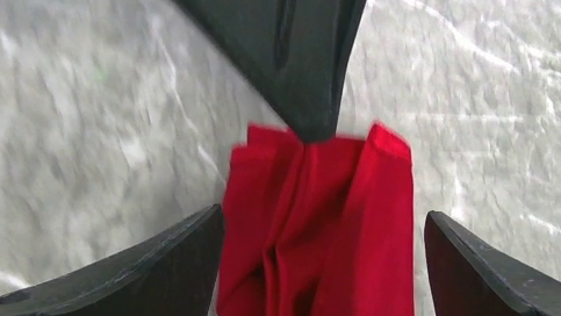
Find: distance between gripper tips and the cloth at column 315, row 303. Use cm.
5.9
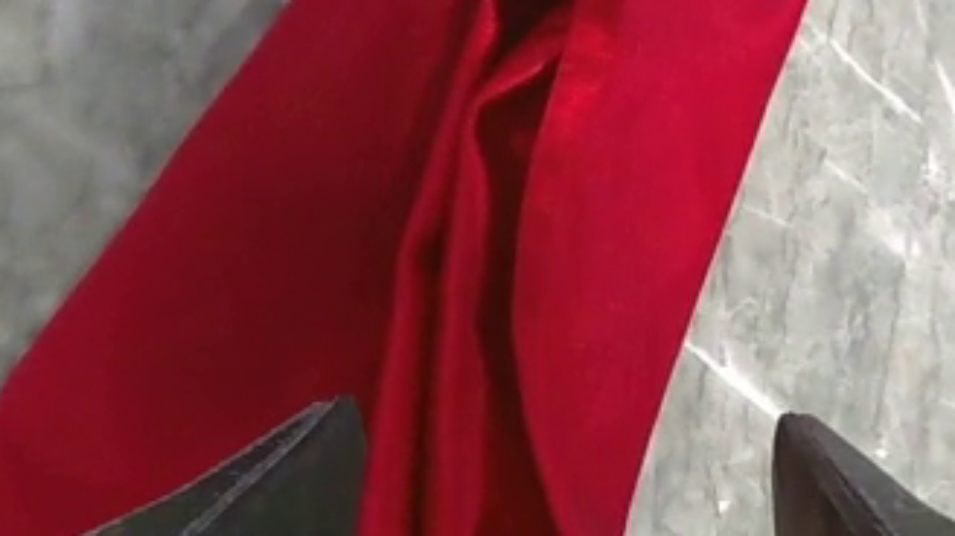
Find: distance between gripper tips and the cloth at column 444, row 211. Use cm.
6.7
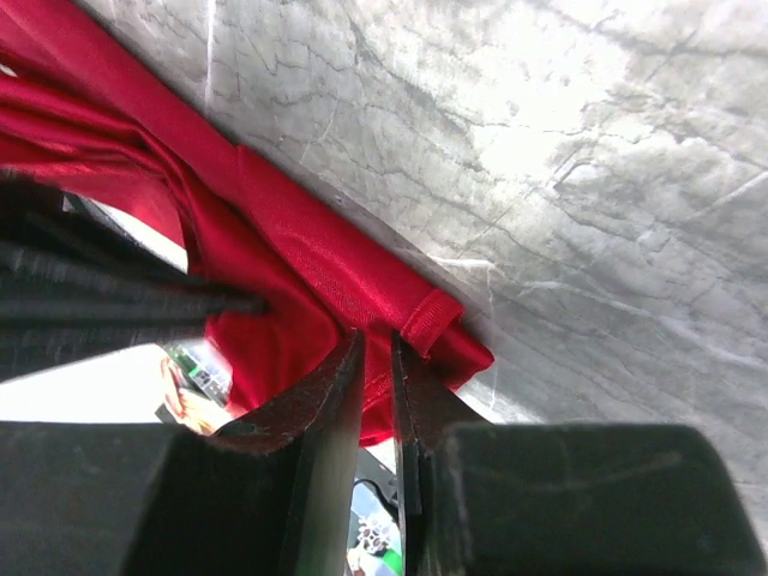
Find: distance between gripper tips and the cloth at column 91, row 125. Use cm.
13.1
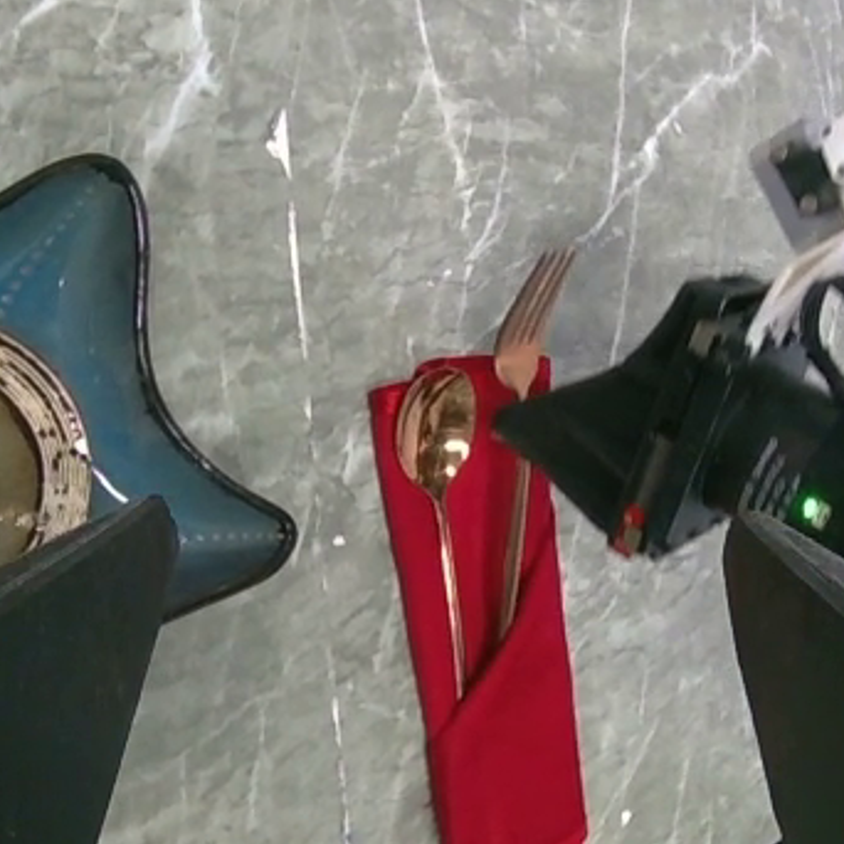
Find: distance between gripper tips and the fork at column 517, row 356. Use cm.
28.6
